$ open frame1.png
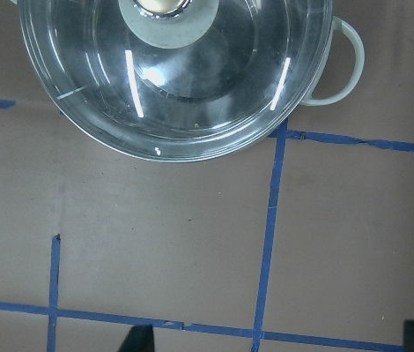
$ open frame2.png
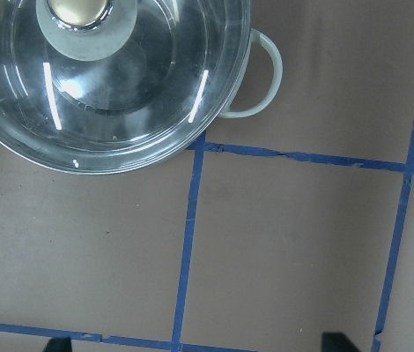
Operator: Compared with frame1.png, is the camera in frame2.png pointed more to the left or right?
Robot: Right
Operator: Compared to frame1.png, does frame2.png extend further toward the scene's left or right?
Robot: Right
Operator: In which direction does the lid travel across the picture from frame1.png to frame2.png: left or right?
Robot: Left
